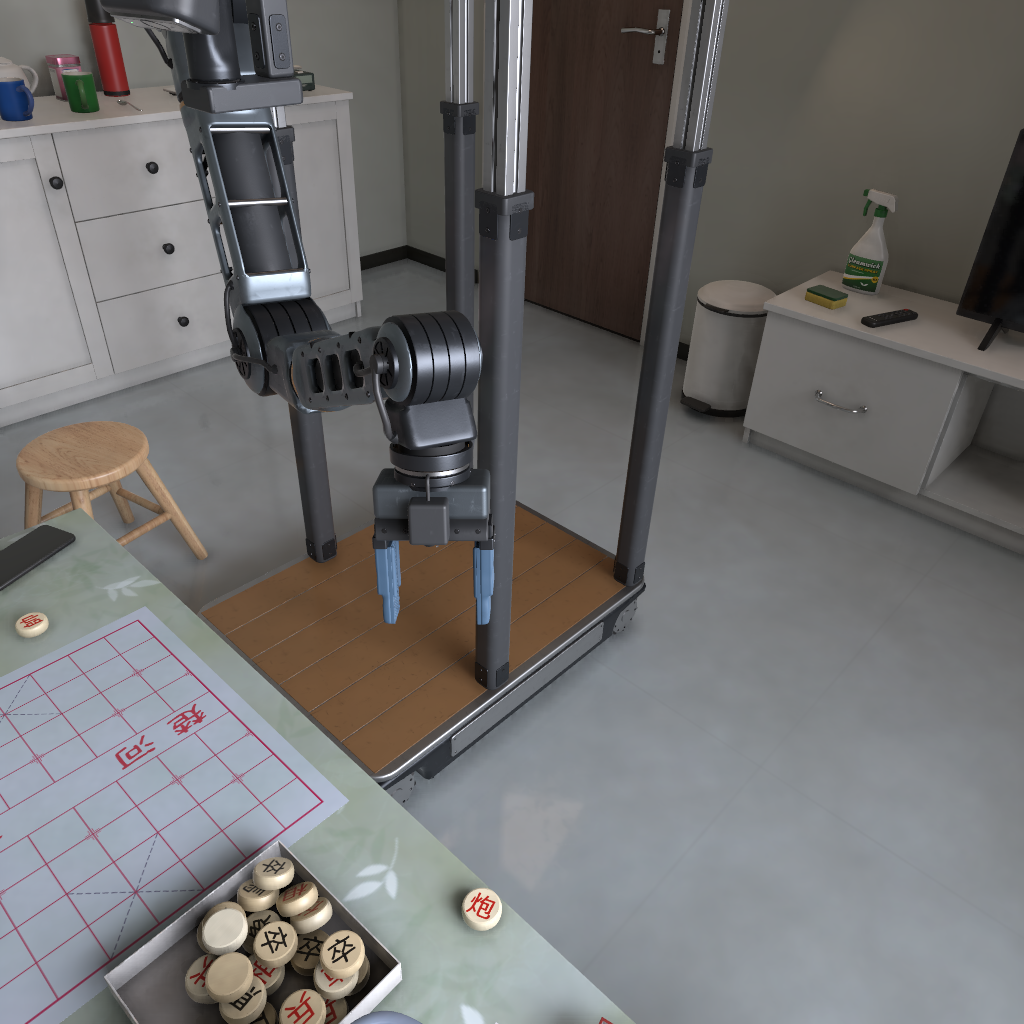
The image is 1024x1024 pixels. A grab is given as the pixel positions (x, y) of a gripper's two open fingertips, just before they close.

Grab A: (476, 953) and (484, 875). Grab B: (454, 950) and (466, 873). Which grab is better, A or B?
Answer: A

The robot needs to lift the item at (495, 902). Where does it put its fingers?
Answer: [[451, 912], [512, 913]]

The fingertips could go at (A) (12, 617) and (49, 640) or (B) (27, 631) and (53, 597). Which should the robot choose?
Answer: A

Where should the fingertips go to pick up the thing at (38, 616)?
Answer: [[9, 636], [58, 619]]

